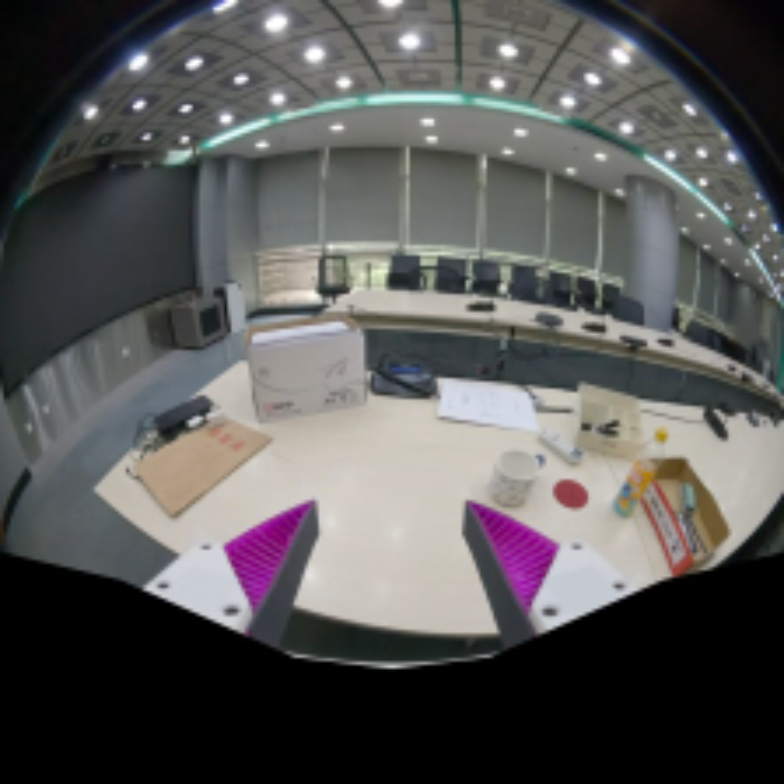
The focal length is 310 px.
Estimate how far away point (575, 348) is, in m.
1.867
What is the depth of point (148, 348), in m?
2.984
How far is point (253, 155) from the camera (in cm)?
362.8
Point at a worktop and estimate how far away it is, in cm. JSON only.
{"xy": [386, 474], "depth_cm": 64.4}
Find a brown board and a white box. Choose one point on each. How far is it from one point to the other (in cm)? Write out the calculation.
Brown board: at (197, 460), depth ≈ 63.0 cm
White box: at (306, 365), depth ≈ 77.4 cm
Difference in the image plane ≈ 34.9 cm
Depth difference = 77.4 − 63.0 = 14.4 cm
Straight-line distance = √(difference in the image plane² + depth difference²) = √(34.9² + 14.4²) = 37.8 cm
